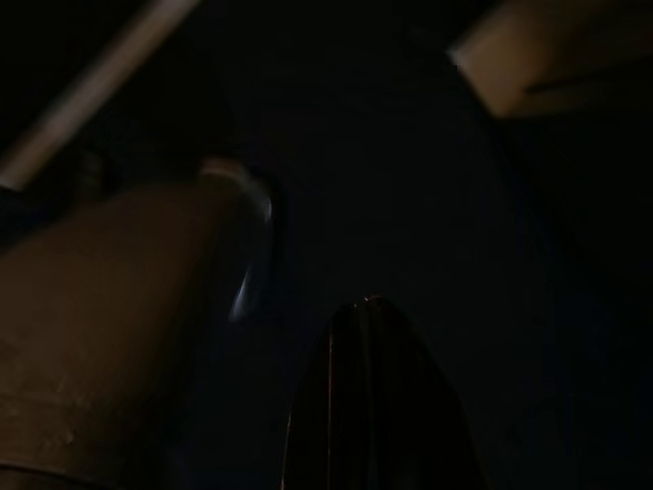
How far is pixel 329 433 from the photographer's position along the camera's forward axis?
0.067m

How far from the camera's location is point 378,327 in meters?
0.089

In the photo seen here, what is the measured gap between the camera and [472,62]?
60.9cm
